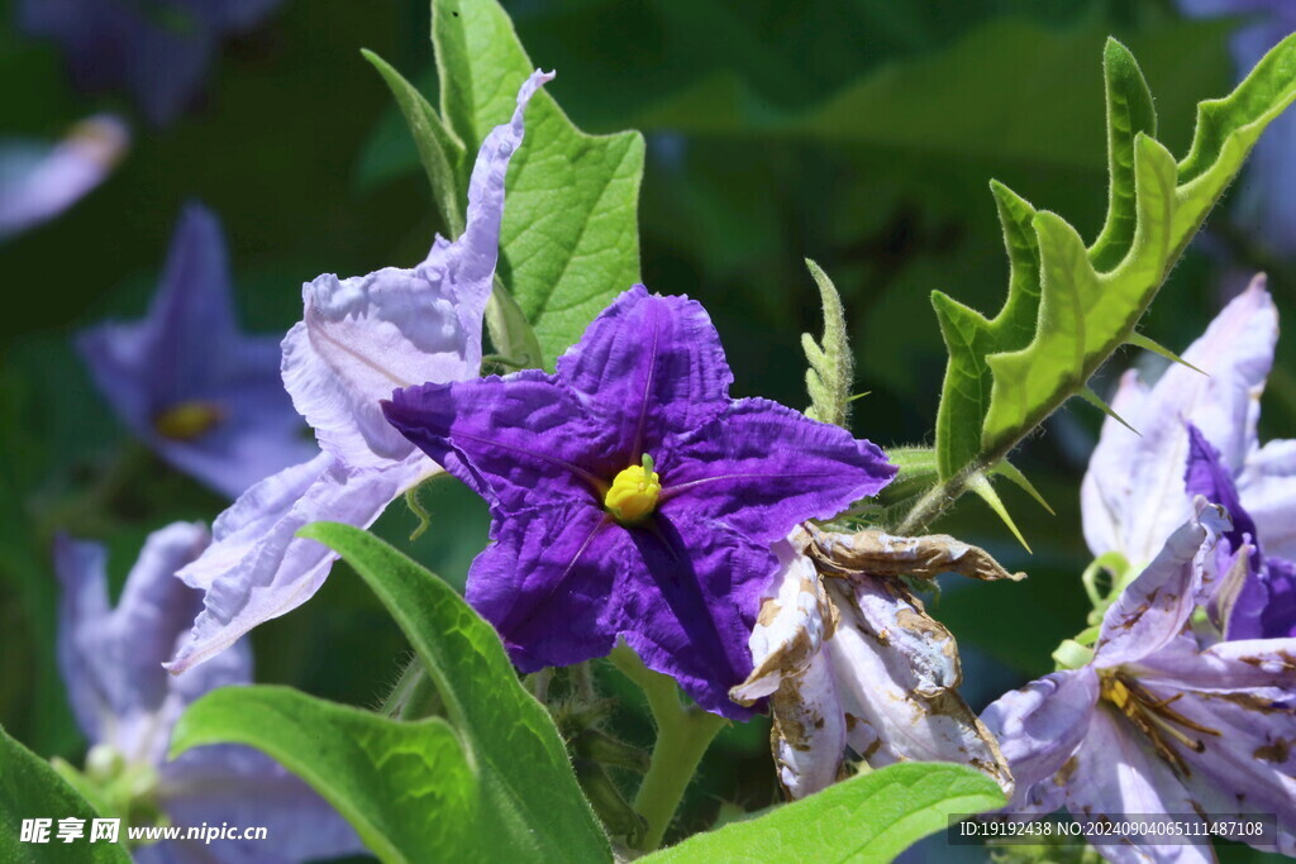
Could you estimate how much farther the spot at pixel 581,277 is from the camera than the purple petal at 400,320? In metres, please. Answer: 0.033 metres
Tell which is farther away: the spot at pixel 662,629 or the green leaf at 432,147. Answer: the green leaf at 432,147
What distance is the purple flower star shape at 348,413 from the camera at? In metres, please. Answer: 0.202 metres
Check whether the distance from the camera to the flower center at 1154,717 is below 0.4 metres. Reply YES or NO. Answer: YES
Distance from camera to the spot at pixel 691,547: does it exceed 0.09 metres? Reply YES or NO. Answer: YES
